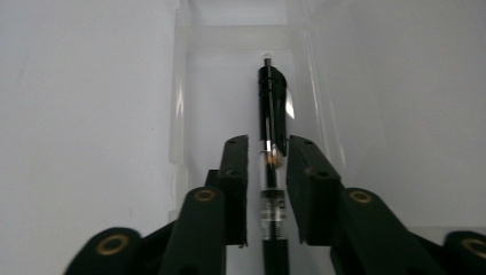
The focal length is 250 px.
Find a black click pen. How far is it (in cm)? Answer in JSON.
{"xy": [272, 93], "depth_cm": 13.3}
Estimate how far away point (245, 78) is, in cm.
14.7
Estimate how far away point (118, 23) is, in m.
0.156
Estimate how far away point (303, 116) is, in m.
0.141
